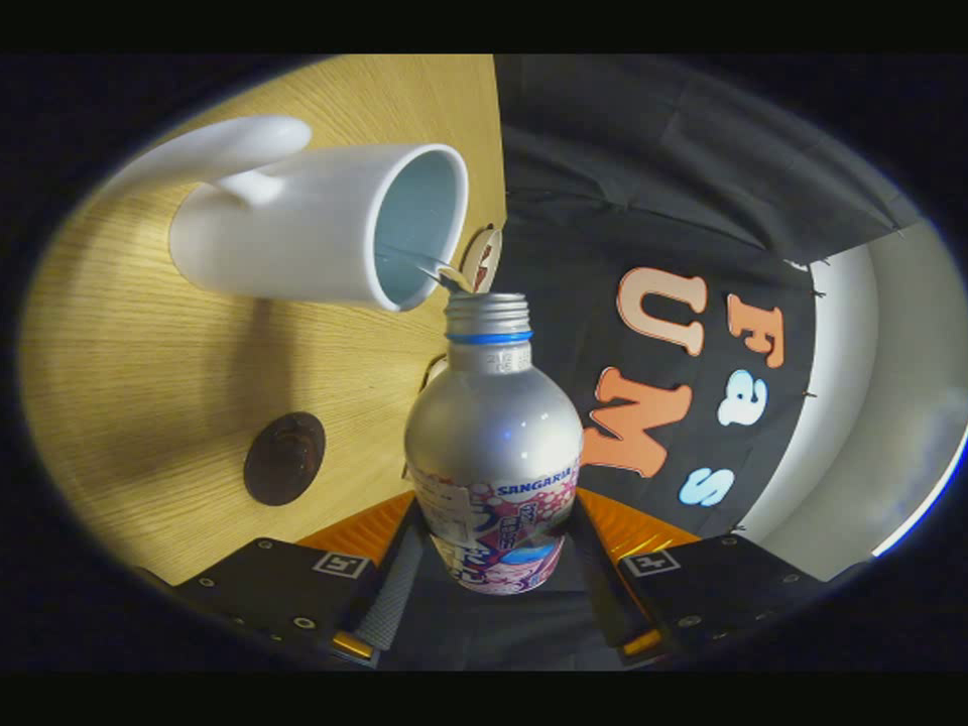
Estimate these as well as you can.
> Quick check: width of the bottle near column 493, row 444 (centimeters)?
6.3 cm
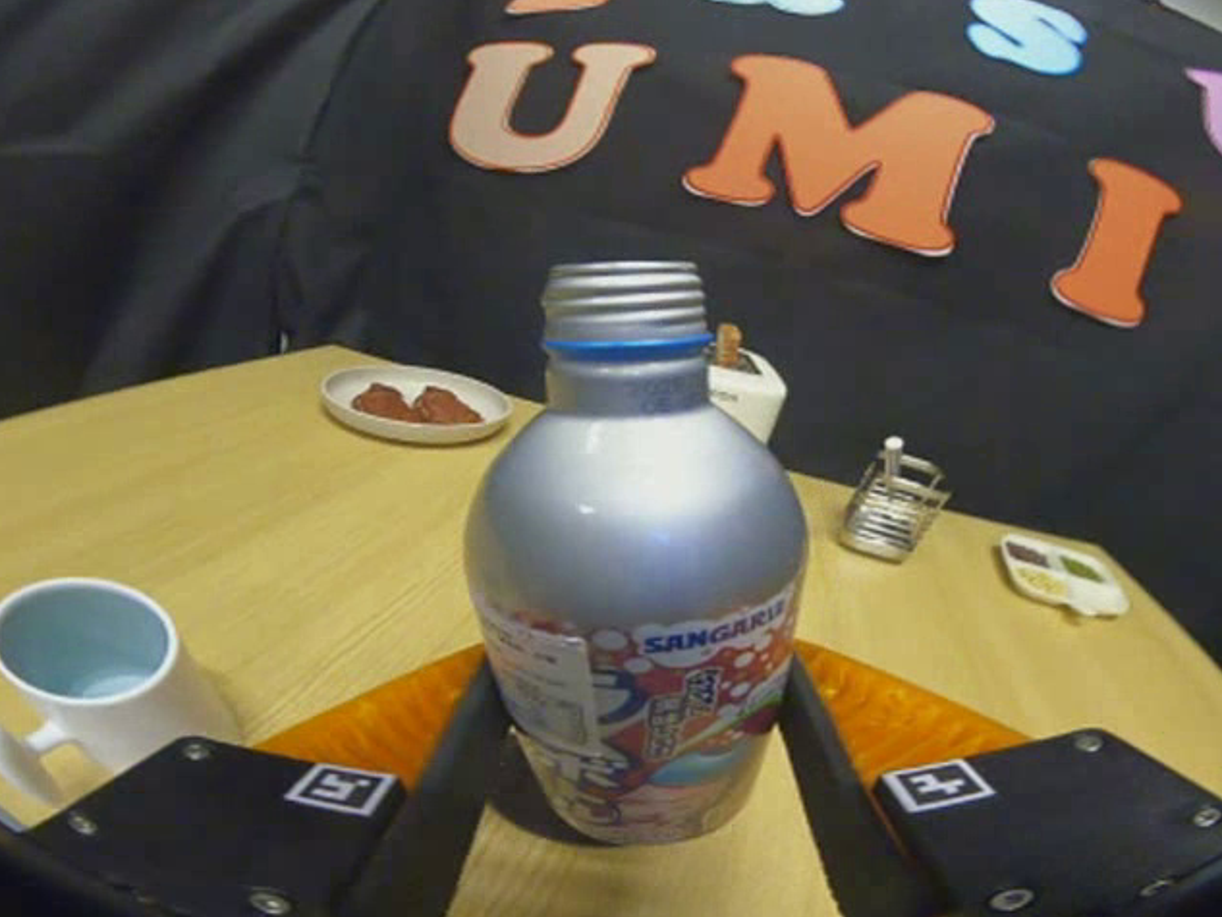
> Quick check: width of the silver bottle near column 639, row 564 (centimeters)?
6.3 cm
